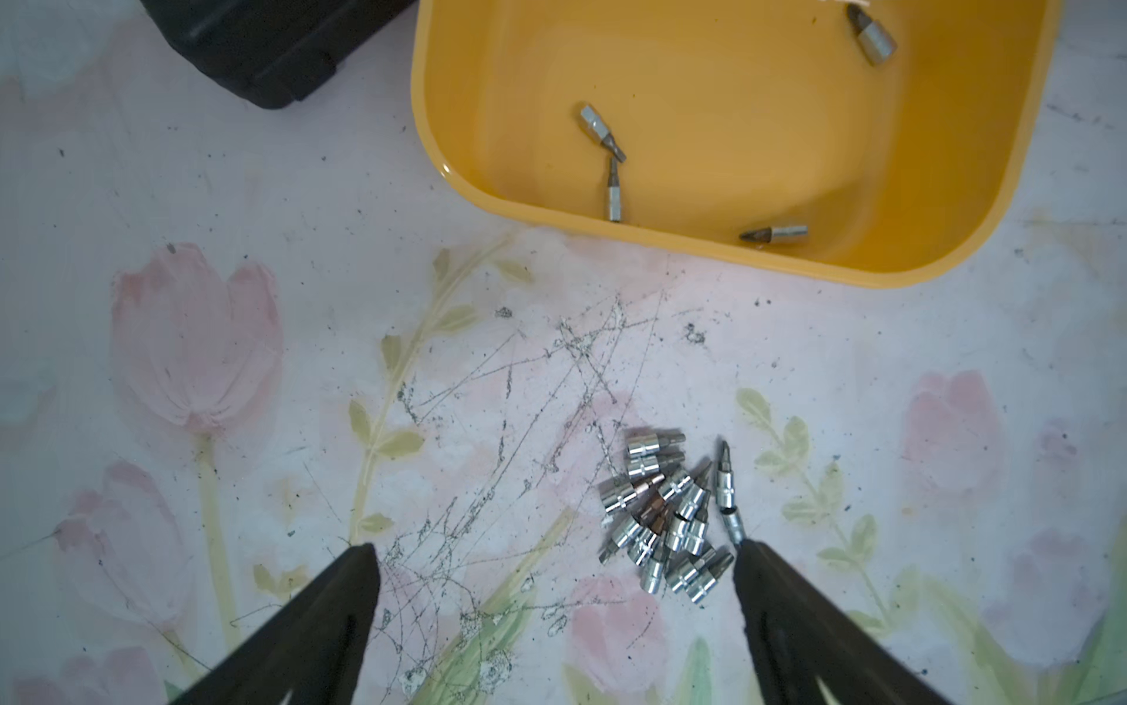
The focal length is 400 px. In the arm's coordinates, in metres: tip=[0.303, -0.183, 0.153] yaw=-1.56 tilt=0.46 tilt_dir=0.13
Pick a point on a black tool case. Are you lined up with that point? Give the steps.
Black tool case: at (268, 42)
Spot straight below the gripper: (570, 432)
Offset right in the picture ≈ -0.141 m
Offset up in the picture ≈ 0.186 m
Picture right, in the arm's axes = (cos(yaw), sin(yaw)) = (cos(-1.56), sin(-1.56)) = (0.011, -1.000)
Picture up, in the arm's axes = (-sin(yaw), cos(yaw)) = (1.000, 0.011)
Move = offset right × picture right + offset up × picture up = -0.141 × (0.011, -1.000) + 0.186 × (1.000, 0.011) = (0.184, 0.143) m
Goal = tip + move = (0.303, -0.183) + (0.184, 0.143) = (0.487, -0.040) m
Distance to move = √(0.184² + 0.143²) = 0.233 m
Lined up (within 0.02 m)? 0.233 ≥ 0.02, so no
